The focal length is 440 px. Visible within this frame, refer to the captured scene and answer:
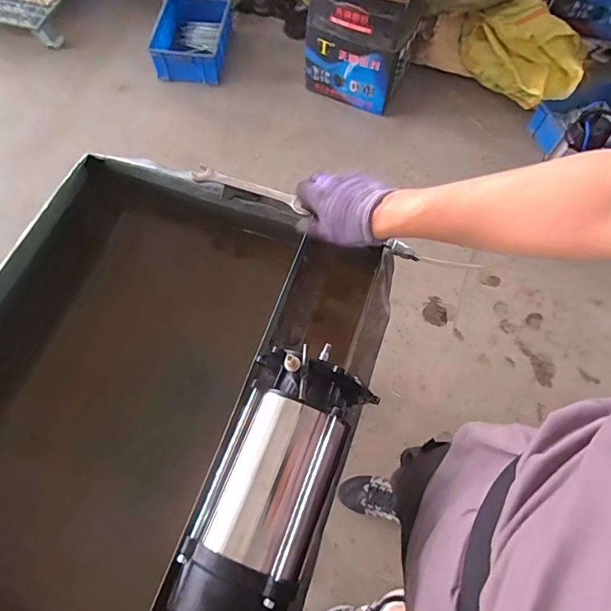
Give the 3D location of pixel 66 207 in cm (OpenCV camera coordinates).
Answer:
(-42.4, -17.4, 77.4)

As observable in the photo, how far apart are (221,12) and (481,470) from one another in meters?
2.39

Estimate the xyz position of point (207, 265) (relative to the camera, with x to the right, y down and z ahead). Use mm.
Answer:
(-197, -80, 881)

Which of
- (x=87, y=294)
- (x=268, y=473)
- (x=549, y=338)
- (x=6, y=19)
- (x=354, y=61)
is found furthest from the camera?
(x=6, y=19)

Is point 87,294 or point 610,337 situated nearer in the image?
point 87,294

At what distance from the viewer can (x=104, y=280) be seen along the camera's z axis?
2.662 feet

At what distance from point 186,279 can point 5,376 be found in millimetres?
342

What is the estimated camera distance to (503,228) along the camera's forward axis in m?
0.43

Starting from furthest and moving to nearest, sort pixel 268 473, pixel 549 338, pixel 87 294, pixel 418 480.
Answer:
pixel 549 338 > pixel 87 294 > pixel 418 480 > pixel 268 473

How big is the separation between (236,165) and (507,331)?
4.022 ft

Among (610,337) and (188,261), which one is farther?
(610,337)

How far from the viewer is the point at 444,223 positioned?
0.46 m

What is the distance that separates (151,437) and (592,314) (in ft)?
5.01

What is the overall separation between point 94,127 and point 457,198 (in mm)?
1855

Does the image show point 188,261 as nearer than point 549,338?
Yes

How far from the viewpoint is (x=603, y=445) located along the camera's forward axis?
0.805ft

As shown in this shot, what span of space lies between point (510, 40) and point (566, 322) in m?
1.18

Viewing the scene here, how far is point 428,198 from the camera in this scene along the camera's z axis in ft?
1.57

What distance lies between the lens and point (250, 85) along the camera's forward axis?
2079mm

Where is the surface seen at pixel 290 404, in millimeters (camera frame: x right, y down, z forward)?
(-16, 108, 475)

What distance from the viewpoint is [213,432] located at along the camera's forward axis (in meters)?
0.81

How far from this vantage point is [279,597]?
409mm

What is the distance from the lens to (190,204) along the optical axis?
80.9cm
